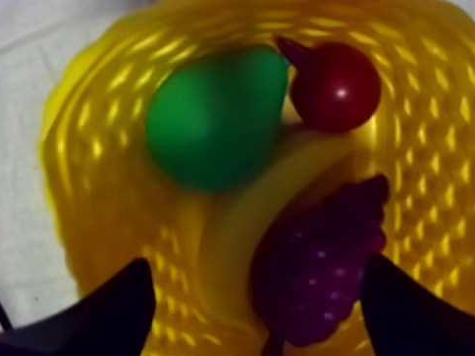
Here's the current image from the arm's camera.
Moving the banana near (311, 151) toward the basket near (444, 128): is that a move to the left or to the right in this view?
A. right
B. left
-> A
Seen from the wrist camera, is moving the small red fruit near (336, 84) toward the basket near (444, 128) a move to the right or to the left?
A. left
B. right
-> B
Which way does the banana near (311, 151) have to go in the picture to reach the small red fruit near (336, 84)? Up or down?
A. down
B. up
-> B
Is the small red fruit near (336, 84) more than 9 centimetres wide?
A. No
B. Yes
-> A
